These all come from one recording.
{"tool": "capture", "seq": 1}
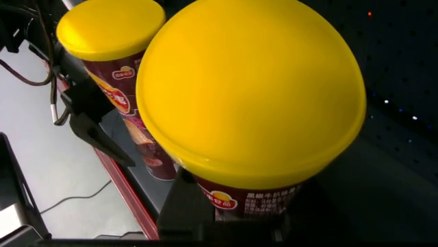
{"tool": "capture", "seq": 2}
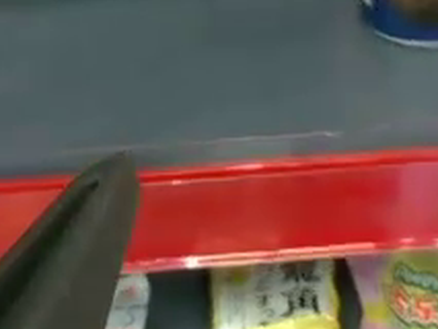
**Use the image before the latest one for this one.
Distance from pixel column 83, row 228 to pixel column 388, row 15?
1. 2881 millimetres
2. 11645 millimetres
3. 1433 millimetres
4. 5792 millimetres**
3. 1433 millimetres

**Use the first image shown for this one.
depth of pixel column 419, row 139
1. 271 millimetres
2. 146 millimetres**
1. 271 millimetres

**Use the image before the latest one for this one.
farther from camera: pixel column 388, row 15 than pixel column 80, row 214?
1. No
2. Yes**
1. No

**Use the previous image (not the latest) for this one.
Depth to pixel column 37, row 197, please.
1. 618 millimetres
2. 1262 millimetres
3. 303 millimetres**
2. 1262 millimetres

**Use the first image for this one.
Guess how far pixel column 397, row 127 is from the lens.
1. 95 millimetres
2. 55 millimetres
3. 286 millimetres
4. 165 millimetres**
3. 286 millimetres

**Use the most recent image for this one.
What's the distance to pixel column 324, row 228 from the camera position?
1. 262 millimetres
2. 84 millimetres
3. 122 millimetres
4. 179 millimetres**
1. 262 millimetres

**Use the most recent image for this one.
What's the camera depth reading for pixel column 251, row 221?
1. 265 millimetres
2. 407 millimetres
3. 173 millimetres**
1. 265 millimetres

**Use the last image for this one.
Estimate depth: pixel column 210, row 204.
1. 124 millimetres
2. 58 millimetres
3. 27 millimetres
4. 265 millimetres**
4. 265 millimetres

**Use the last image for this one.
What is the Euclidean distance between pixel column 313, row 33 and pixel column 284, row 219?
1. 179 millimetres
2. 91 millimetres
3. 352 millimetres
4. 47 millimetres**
2. 91 millimetres

